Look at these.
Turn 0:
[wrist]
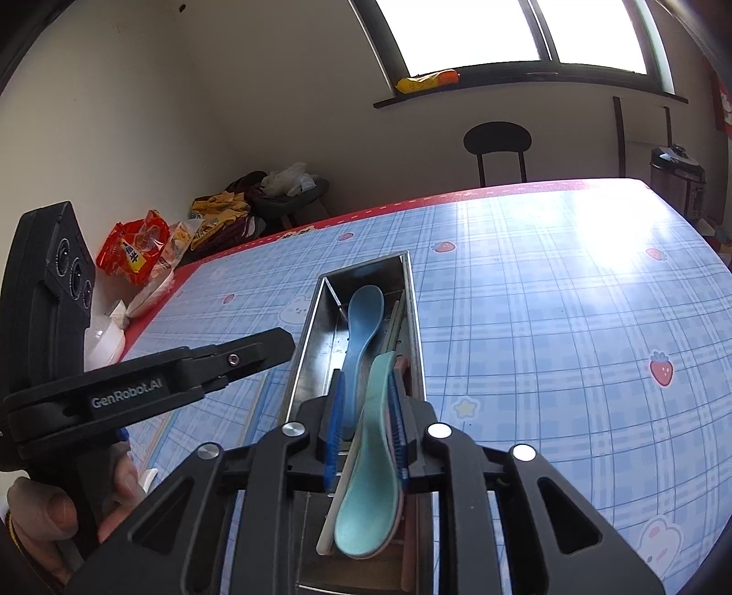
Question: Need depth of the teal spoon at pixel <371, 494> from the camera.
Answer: about 12.6 cm

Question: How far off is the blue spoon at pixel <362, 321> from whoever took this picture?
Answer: about 25.5 cm

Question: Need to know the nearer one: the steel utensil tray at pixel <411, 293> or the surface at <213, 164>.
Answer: the steel utensil tray at pixel <411, 293>

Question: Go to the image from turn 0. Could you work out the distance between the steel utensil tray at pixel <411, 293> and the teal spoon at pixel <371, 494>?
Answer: about 14.7 cm

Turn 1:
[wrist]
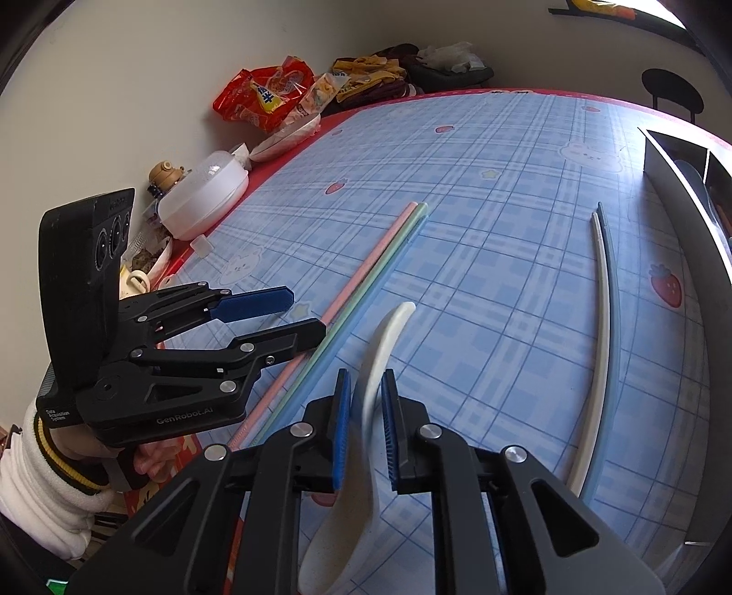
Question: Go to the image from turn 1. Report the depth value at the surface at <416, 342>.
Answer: about 14.3 cm

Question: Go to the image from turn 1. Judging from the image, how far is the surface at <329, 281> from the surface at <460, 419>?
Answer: about 13.3 cm

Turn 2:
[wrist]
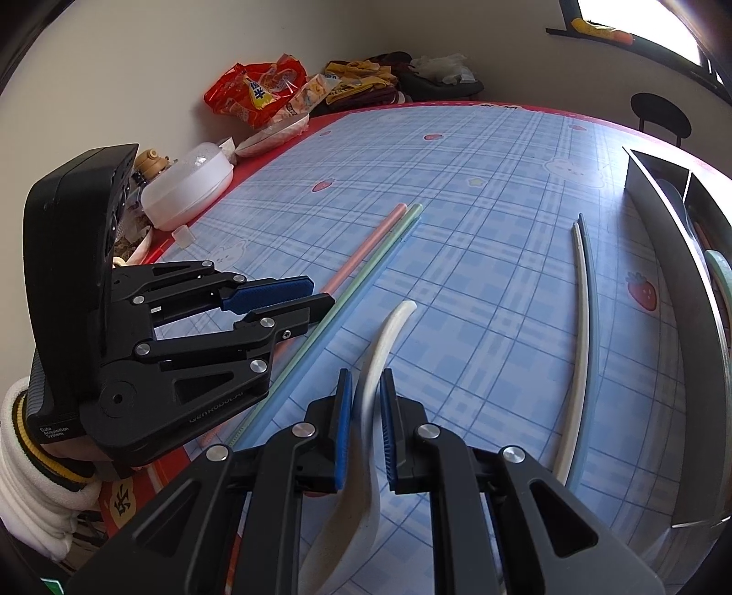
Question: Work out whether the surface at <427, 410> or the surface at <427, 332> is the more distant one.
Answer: the surface at <427, 332>

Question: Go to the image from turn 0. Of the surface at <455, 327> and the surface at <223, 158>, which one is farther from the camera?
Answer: the surface at <223, 158>

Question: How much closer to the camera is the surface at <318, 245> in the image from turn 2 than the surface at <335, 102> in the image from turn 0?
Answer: 72.9 cm

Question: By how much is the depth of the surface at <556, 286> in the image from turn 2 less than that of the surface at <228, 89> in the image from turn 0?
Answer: 82.3 cm

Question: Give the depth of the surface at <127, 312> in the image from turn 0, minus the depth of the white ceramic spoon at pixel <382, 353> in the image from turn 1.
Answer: 48.2 cm

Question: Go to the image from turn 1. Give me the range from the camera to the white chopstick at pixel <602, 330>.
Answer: about 9.5 cm

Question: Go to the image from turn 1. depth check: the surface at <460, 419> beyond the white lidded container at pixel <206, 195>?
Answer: no

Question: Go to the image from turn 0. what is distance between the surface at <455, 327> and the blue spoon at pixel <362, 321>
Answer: about 8.4 cm

